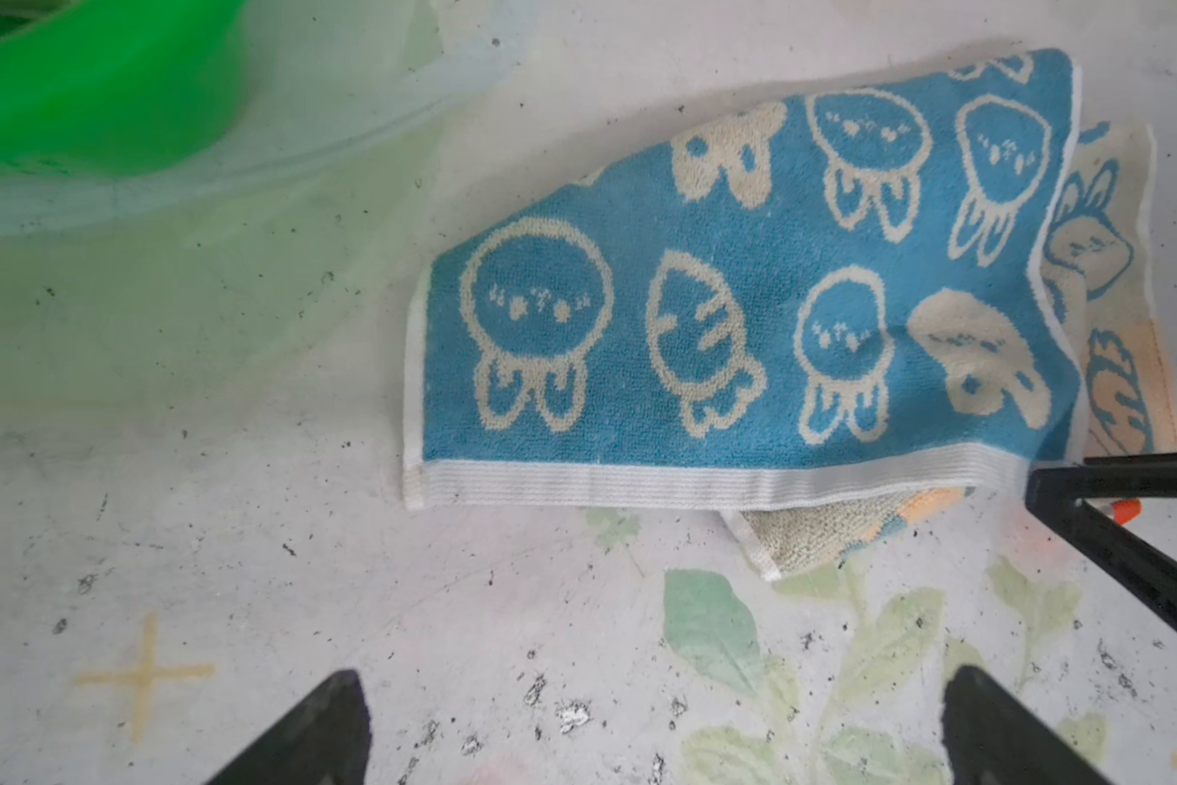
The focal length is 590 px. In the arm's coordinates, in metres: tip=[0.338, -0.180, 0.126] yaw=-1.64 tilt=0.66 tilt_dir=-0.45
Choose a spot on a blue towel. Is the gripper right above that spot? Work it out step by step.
Blue towel: at (759, 320)
Where the gripper would land: (562, 578)
Gap right in the image ≈ 0.066 m
Gap up in the image ≈ 0.085 m
Image right, in the arm's axes = (cos(yaw), sin(yaw)) = (cos(-1.64), sin(-1.64)) = (-0.069, -0.998)
Image up, in the arm's axes = (-sin(yaw), cos(yaw)) = (0.998, -0.069)
Move = gap right * image right + gap up * image up = 0.066 * (-0.069, -0.998) + 0.085 * (0.998, -0.069) = (0.080, -0.072) m
Goal = tip + move = (0.338, -0.180) + (0.080, -0.072) = (0.418, -0.252) m
Distance to move = sqrt(0.080^2 + (-0.072)^2) = 0.108 m
Lined up (within 0.02 m)? 0.108 >= 0.02, so no
